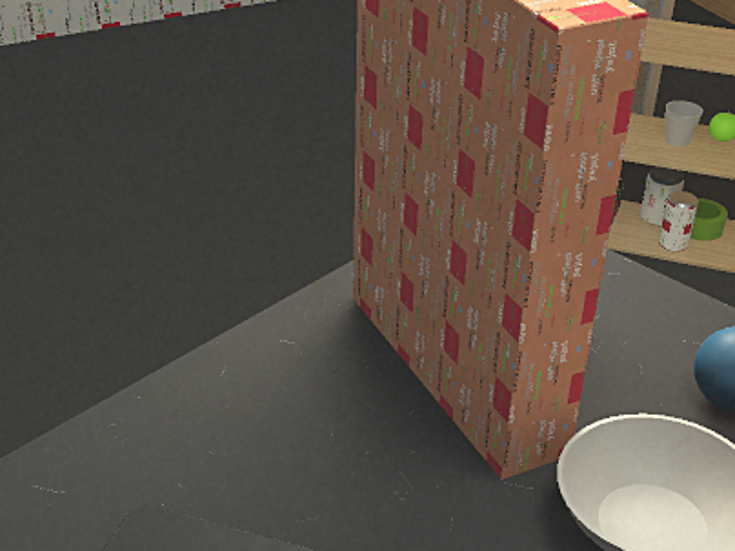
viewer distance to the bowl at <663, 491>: 70.9 cm
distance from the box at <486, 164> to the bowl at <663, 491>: 23.7 cm
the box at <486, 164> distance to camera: 64.5 cm
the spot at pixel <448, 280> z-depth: 72.3 cm
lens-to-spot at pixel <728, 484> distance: 69.2 cm
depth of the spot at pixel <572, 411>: 71.5 cm
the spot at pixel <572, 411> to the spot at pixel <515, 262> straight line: 12.7 cm
